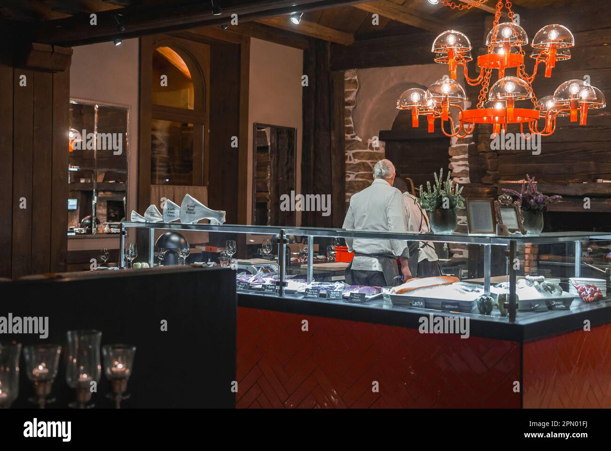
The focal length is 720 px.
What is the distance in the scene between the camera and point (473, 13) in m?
8.56

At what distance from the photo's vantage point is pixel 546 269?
3.75 m

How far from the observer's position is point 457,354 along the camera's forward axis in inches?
137

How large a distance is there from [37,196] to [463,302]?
13.4ft

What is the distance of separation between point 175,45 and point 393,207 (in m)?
4.86

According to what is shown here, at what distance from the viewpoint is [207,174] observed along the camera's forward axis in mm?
9250

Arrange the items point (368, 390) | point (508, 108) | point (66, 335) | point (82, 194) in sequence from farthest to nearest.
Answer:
point (82, 194) → point (508, 108) → point (368, 390) → point (66, 335)

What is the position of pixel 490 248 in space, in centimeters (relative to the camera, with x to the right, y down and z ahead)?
(90, 11, 347)

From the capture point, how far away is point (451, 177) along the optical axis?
9086 millimetres

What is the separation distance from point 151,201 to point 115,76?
148 centimetres

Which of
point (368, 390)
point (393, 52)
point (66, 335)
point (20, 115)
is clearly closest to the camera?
point (66, 335)

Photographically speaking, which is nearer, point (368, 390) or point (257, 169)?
point (368, 390)

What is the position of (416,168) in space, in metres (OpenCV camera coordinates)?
(1.58, -0.81, 10.16)

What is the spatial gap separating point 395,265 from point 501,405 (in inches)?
46.8

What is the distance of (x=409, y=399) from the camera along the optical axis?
363 centimetres

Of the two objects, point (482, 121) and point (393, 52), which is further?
point (393, 52)

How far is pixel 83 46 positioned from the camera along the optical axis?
748 cm

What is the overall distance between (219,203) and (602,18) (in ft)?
16.3

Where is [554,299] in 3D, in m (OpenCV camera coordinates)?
(1.26, 0.37, 3.62)

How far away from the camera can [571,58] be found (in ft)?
25.7

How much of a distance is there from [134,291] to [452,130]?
4755mm

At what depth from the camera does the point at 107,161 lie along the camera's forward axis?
7.77 metres

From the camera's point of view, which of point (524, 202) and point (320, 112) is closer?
point (524, 202)
